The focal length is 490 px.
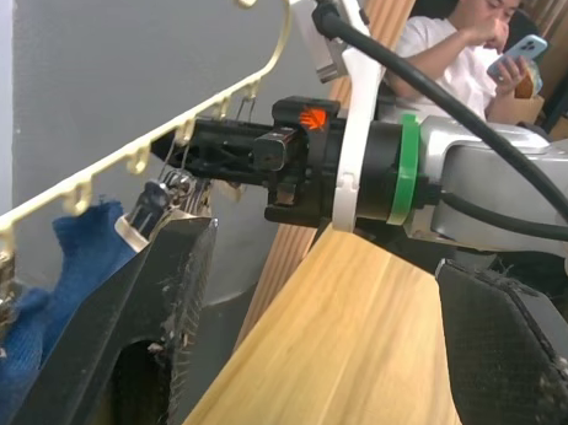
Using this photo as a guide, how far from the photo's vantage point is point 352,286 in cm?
55.3

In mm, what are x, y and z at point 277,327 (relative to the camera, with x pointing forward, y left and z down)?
(488, 7, 118)

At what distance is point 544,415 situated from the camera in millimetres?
63

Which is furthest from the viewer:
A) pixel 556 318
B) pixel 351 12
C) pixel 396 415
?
pixel 396 415

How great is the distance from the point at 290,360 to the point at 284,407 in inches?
2.06

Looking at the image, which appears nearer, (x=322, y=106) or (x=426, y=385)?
(x=322, y=106)

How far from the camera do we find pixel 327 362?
0.45 m

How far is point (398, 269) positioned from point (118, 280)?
560mm

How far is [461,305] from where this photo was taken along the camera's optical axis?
0.09 meters

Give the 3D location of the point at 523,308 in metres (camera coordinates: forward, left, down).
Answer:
(0.075, -0.038, 0.015)

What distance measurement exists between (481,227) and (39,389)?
0.20 m

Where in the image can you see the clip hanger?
(49,197)

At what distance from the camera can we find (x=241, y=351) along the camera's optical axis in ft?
1.53

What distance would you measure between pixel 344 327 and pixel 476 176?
1.037 feet

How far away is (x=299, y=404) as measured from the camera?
0.41 m

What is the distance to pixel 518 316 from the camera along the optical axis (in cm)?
7.4

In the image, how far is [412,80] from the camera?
0.573ft

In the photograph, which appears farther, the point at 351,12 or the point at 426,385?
the point at 426,385
